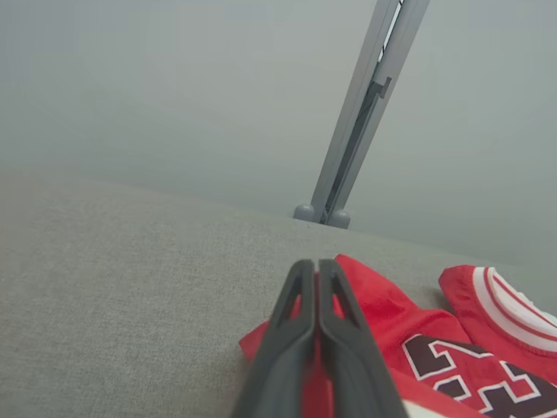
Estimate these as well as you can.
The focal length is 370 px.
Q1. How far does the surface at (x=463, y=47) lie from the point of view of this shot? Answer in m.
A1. Approx. 0.576 m

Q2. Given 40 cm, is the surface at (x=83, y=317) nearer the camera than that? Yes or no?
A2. Yes

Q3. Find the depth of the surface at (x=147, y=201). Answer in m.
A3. Approx. 0.392 m

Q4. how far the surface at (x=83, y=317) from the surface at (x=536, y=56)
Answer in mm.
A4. Approx. 707 mm

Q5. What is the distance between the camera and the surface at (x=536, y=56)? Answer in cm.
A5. Approx. 57.1 cm

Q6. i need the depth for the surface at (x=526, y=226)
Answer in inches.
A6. Approx. 28.6 in

